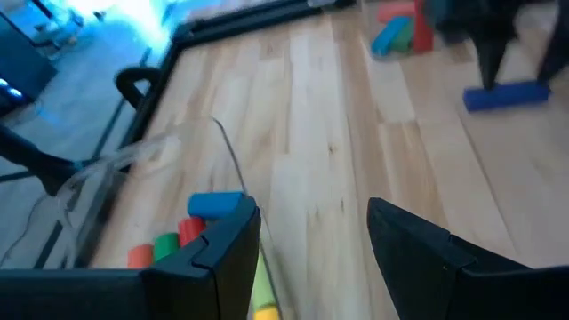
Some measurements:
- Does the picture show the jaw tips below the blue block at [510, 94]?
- Yes.
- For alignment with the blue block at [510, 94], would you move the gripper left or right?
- Right, I think.
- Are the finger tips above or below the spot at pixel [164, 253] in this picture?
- In the picture, the finger tips are above the spot at pixel [164, 253].
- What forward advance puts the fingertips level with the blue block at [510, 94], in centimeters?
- Approximately 21.6 cm.
